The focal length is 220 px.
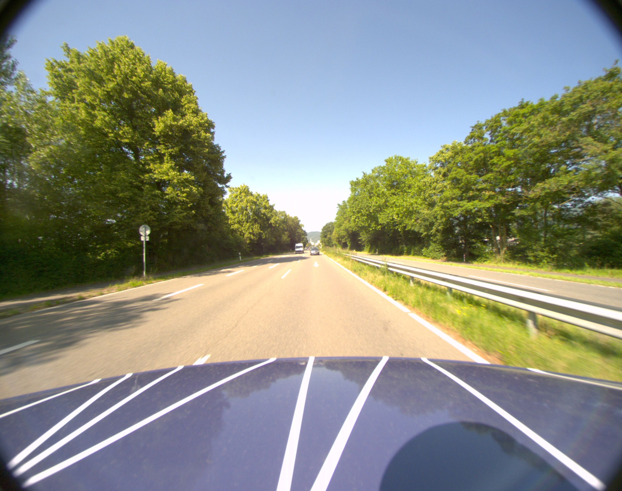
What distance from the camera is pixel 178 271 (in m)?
18.2

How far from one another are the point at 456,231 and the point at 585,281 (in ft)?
65.3

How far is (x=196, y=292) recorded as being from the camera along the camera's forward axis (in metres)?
9.00

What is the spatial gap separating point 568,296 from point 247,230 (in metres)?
40.1

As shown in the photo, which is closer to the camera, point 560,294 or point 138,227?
point 560,294

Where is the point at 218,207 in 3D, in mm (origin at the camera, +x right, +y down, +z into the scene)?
(-8955, -3900, 20988)

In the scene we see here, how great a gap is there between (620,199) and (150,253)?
30.6 metres

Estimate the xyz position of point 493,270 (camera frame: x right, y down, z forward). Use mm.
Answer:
(14104, 1777, 17036)

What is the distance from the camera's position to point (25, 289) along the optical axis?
9846 millimetres

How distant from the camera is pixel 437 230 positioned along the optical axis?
2816cm

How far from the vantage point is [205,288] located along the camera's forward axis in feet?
32.5

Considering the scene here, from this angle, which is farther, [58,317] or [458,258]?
[458,258]

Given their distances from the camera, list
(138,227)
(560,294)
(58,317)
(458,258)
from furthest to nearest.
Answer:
(458,258) → (138,227) → (560,294) → (58,317)

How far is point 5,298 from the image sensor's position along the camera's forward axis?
29.9 feet

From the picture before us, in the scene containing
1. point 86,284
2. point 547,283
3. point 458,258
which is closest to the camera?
point 547,283

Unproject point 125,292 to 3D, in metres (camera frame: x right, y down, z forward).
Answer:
(-8.28, 1.97, 9.70)

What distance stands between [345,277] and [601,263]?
72.3ft

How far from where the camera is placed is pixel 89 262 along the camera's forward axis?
13.0m

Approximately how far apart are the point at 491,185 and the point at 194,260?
101 feet

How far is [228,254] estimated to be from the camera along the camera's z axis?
108 ft

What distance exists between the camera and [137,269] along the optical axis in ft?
52.6

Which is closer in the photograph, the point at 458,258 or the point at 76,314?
the point at 76,314

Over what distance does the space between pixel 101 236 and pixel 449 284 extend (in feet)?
72.1
